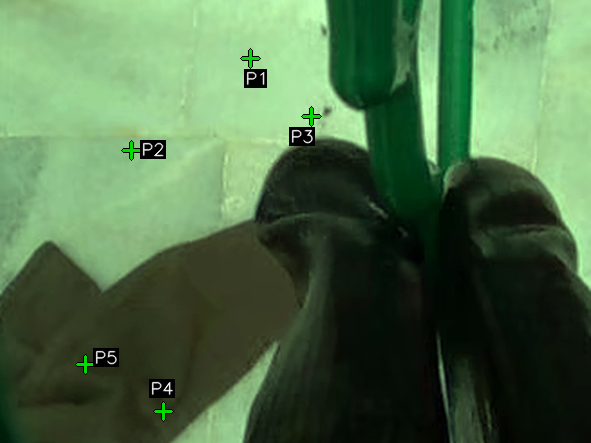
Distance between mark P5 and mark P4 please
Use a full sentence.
Taking depth into account, mark P5 and mark P4 are 3.3 inches apart.

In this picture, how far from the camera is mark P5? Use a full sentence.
In this image, the depth of mark P5 is roughly 26.0 inches.

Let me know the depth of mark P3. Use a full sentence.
Mark P3 has a depth from the camera of 26.7 inches.

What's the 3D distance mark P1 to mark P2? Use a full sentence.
The distance separating mark P1 and mark P2 is roughly 5.6 inches.

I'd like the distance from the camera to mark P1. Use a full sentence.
Mark P1 lies at roughly 27.2 inches from the camera.

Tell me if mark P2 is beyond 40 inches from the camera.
no

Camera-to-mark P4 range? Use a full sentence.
In this image, the depth of mark P4 is roughly 25.5 inches.

